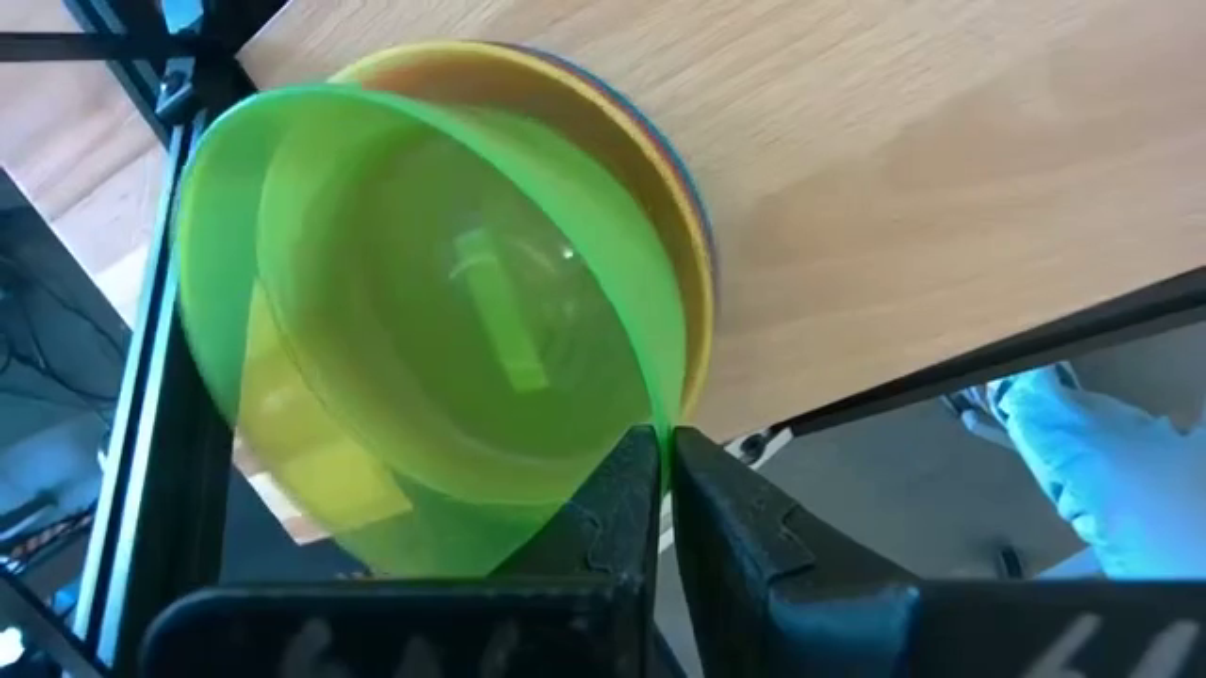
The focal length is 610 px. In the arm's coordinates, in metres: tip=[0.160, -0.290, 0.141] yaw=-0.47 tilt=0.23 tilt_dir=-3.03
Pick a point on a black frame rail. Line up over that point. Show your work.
Black frame rail: at (161, 509)
Where the gripper would land: (700, 262)
Offset right in the image ≈ -0.119 m
Offset up in the image ≈ -0.033 m
Image right, in the arm's axes = (cos(yaw), sin(yaw)) = (cos(-0.47), sin(-0.47)) = (0.892, -0.453)
Image up, in the arm's axes = (-sin(yaw), cos(yaw)) = (0.453, 0.892)
Move = offset right · image right + offset up · image up = -0.119 · (0.892, -0.453) + (-0.033) · (0.453, 0.892) = (-0.121, 0.024) m
Goal = tip + move = (0.160, -0.290) + (-0.121, 0.024) = (0.039, -0.266) m
Distance to move = √((-0.121)² + 0.024²) = 0.123 m
Already lined up (within 0.02 m)? 0.123 ≥ 0.02, so no
